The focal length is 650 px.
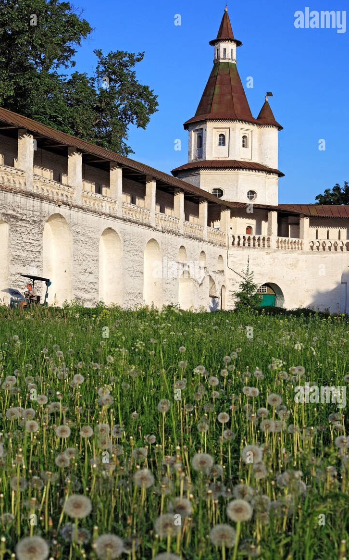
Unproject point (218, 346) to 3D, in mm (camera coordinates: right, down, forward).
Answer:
(594, 906, 8832)

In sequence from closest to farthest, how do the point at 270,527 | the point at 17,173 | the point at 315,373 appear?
the point at 270,527, the point at 315,373, the point at 17,173

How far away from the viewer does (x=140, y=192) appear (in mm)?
34516

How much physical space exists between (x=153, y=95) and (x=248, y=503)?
128 feet

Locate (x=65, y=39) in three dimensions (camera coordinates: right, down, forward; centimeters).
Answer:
(-578, -1274, 3460)

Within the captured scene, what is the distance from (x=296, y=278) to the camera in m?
40.4

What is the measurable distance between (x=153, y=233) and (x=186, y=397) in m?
26.3

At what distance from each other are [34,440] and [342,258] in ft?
125

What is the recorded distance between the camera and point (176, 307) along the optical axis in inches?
970

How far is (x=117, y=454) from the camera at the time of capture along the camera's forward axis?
3725mm

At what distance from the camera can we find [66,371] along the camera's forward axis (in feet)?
20.2

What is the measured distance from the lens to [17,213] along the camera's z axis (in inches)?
880

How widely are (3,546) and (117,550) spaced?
52 cm

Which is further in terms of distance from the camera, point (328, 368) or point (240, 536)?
point (328, 368)

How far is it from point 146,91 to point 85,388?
117 ft

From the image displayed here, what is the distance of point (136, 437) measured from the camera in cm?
485

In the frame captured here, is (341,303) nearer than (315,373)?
No

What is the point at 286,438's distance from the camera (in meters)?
4.69

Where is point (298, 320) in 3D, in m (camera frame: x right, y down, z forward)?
(3.44, 1.13, 17.93)

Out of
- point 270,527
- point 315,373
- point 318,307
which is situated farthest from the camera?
point 318,307

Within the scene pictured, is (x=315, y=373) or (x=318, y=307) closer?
(x=315, y=373)

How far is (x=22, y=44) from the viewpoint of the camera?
31933 millimetres

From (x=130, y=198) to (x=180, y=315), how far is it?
15.9 metres
